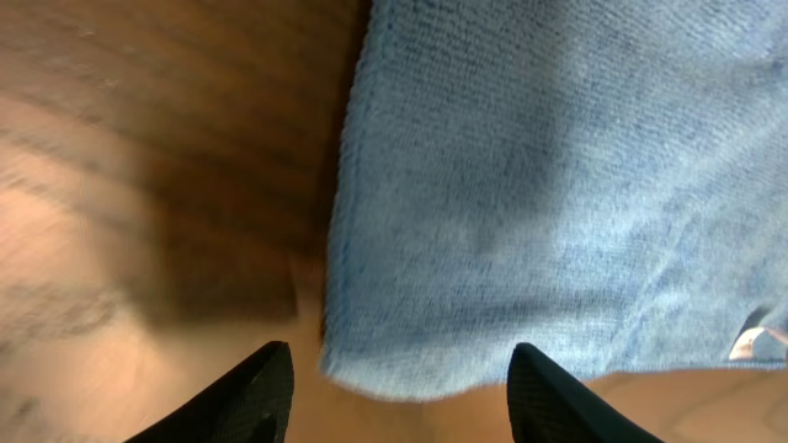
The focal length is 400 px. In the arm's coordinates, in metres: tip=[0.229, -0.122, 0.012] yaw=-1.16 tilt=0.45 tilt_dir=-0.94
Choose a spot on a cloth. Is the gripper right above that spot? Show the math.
Cloth: at (562, 203)
Going straight down, the gripper lands at: (372, 332)
Gap right in the picture ≈ 0.070 m
Gap up in the picture ≈ 0.025 m
Picture right, in the arm's axes = (cos(yaw), sin(yaw)) = (cos(-1.16), sin(-1.16)) = (0.399, -0.917)
Picture up, in the arm's axes = (-sin(yaw), cos(yaw)) = (0.917, 0.399)
Move = gap right × picture right + gap up × picture up = 0.070 × (0.399, -0.917) + 0.025 × (0.917, 0.399) = (0.051, -0.054) m
Target = tip + move = (0.229, -0.122) + (0.051, -0.054) = (0.280, -0.176) m
Distance to move = √(0.051² + (-0.054)²) = 0.074 m
Lined up (within 0.02 m)? 0.074 ≥ 0.02, so no
